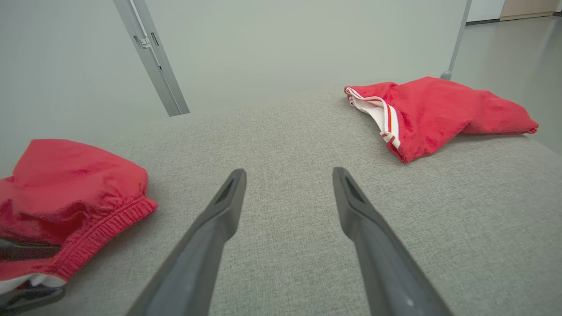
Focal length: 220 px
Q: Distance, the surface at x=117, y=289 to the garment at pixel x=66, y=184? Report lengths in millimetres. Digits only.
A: 109
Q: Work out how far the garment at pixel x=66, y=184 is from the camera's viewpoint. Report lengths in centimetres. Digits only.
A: 19.6
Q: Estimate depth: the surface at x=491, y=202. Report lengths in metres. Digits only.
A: 0.193
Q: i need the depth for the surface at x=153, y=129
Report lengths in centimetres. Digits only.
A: 39.0
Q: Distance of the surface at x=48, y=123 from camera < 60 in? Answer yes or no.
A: yes
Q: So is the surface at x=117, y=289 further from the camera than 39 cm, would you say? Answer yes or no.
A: no
